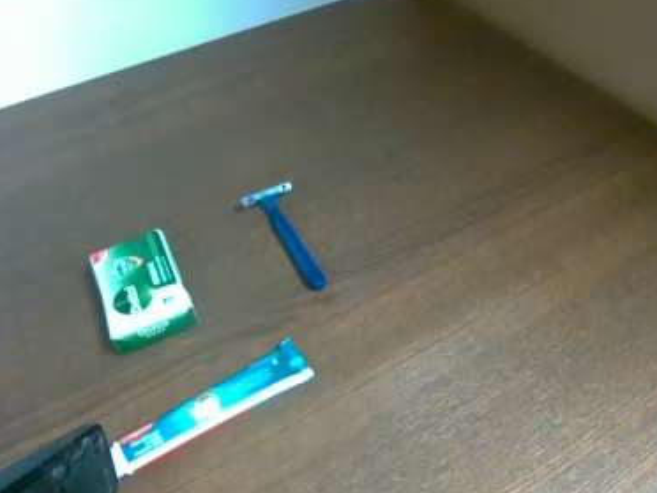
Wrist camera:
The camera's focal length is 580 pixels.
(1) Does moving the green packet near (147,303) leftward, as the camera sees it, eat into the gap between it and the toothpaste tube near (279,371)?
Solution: no
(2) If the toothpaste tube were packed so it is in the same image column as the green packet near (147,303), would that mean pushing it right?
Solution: no
